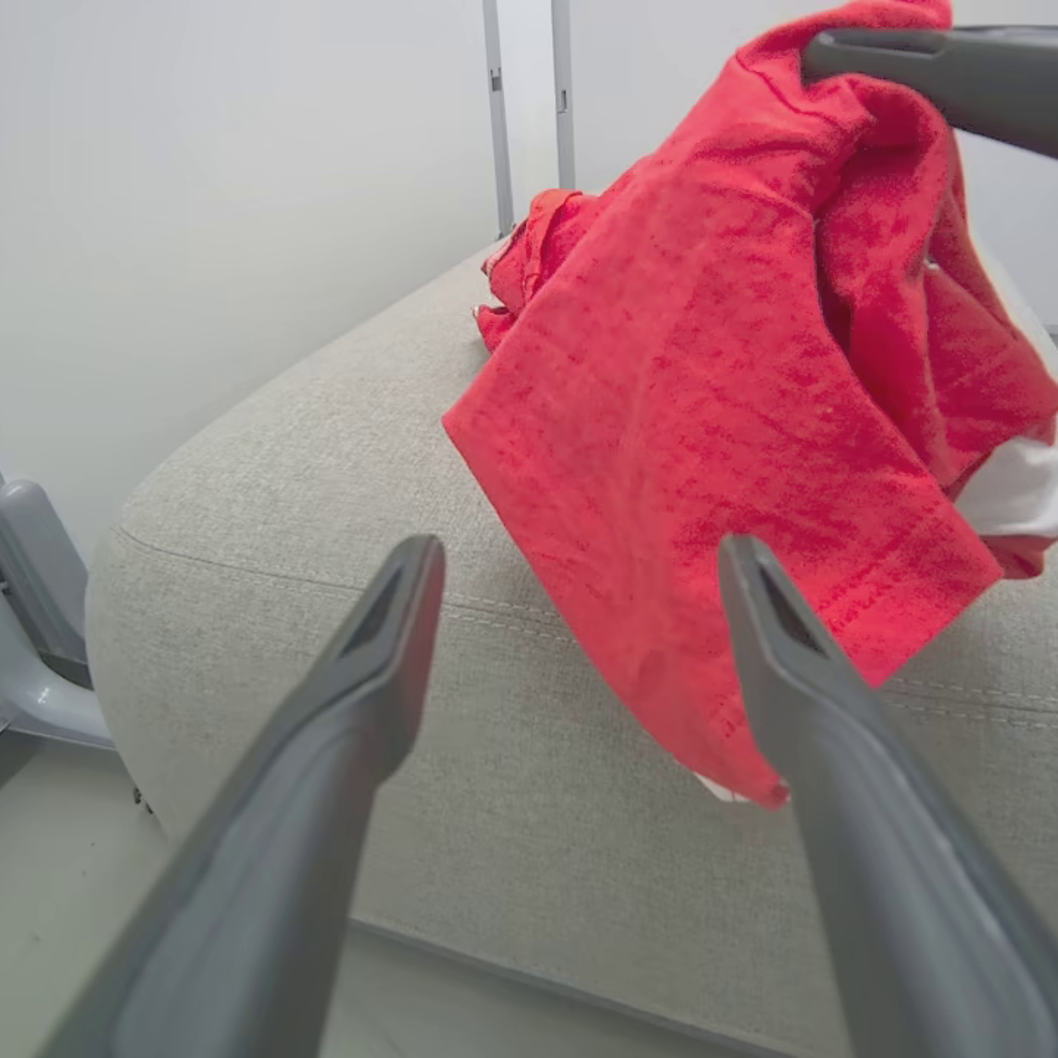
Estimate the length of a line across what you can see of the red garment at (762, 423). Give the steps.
Actual size ≈ 13.7 cm
Edge pixels: (543, 584), (979, 266)
Size in pixels = √((979 − 543)² + (584 − 266)²) = 540 px
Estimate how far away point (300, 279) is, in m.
0.895
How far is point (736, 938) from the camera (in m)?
0.300
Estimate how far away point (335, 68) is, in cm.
89.7
